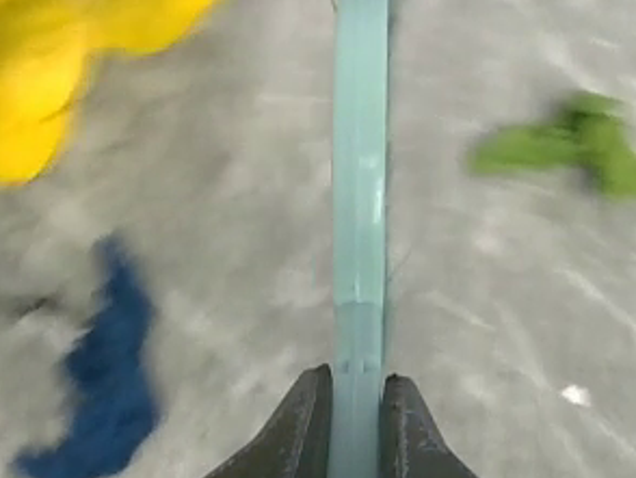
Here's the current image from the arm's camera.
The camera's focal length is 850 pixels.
Question: Need the farther of the point at [135, 414] and the point at [327, 472] from the camera.
Answer: the point at [135, 414]

Question: Checking: how far is the point at [371, 115] from my camera right now? Give it in centimeters. A rough figure will do.
Answer: 16 centimetres

Question: depth of the point at [431, 334]
Give it in centimeters. A rough figure will do.
Answer: 37 centimetres

Question: I'd like to know the distance between the point at [500, 429] and the point at [431, 334]. Give it in centimeters. A rough figure will do.
Answer: 5 centimetres

Question: How far apart are the point at [371, 115] and the point at [133, 156] in real space, point to point? Give it in centimeters. A rough figure will do.
Answer: 23 centimetres

Question: Tell me the distance from the camera to the point at [133, 156]. Give it in centimeters. A rough figure will do.
Answer: 37 centimetres

Question: Can you tell how far the point at [81, 109] is from the camera? Give it in centimeters. A rough figure will do.
Answer: 37 centimetres

Question: Is the point at [500, 429] less than 60 centimetres away from where the picture was taken?
Answer: yes

